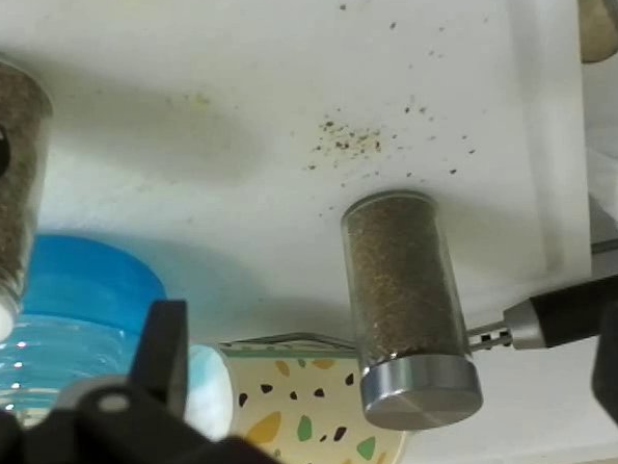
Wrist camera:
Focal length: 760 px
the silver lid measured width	42 millimetres.
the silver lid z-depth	274 millimetres.
